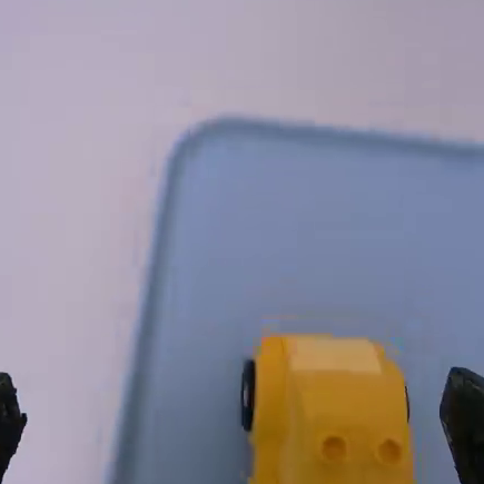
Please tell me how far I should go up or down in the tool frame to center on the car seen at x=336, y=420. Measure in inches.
Move 1.5 in down.

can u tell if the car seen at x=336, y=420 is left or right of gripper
Looks like right.

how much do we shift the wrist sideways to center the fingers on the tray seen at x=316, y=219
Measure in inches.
1.8 in right, roughly.

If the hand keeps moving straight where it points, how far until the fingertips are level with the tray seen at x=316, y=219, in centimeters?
13.8 cm.

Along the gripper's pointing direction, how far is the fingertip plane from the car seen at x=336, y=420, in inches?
Approx. 1.0 in.

